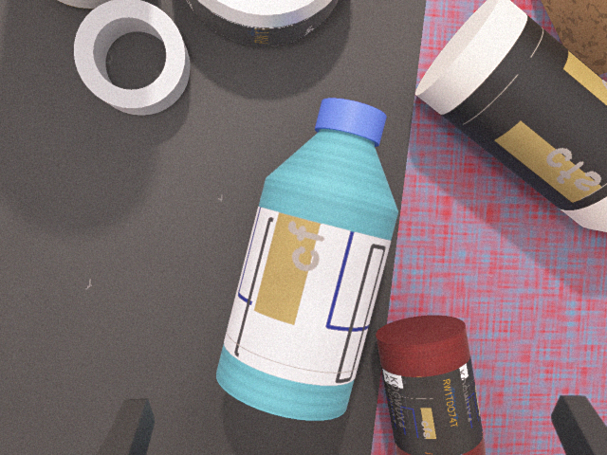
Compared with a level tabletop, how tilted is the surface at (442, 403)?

5 deg

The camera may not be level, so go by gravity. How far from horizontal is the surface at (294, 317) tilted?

14 deg

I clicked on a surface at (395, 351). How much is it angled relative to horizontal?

53 deg

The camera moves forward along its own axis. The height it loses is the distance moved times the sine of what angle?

83 deg

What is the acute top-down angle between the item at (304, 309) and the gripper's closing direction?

75 deg

